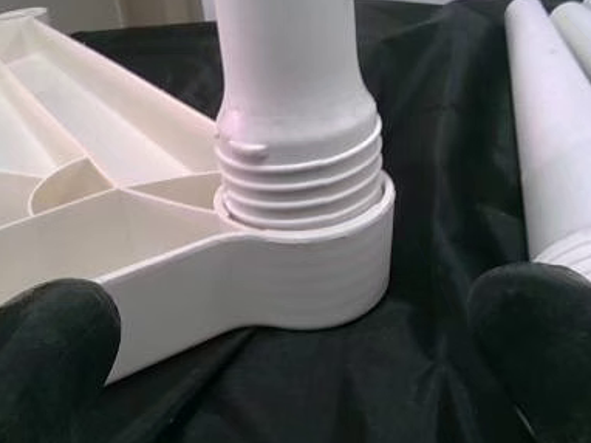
How much extra distance from the camera does the spot at pixel 316,285 have compared with the spot at pixel 590,417?
122 mm
How much extra distance from the camera does the spot at pixel 300,366 have compared with the spot at pixel 2,326?
117 mm
How much extra distance from the camera does the spot at pixel 378,216 have compared with the spot at pixel 580,370?
117 mm
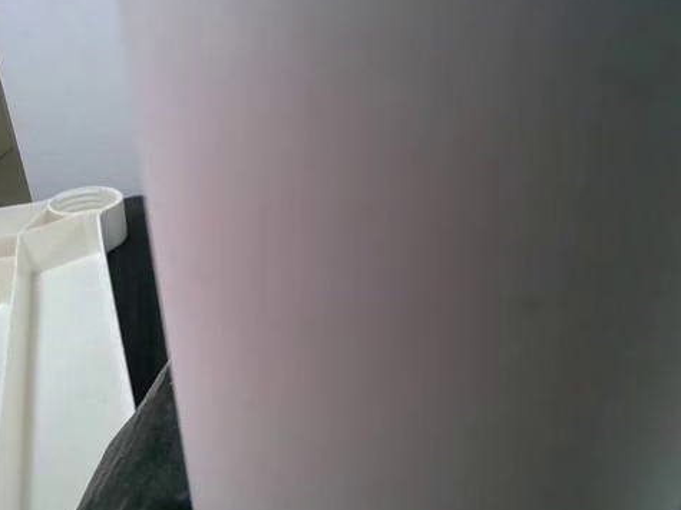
How much extra distance from the camera does the spot at pixel 66,261 have compared with the spot at pixel 151,410?
391 mm
How much extra distance from the camera does the spot at pixel 72,219 have compared with the spot at pixel 585,199?
405 mm
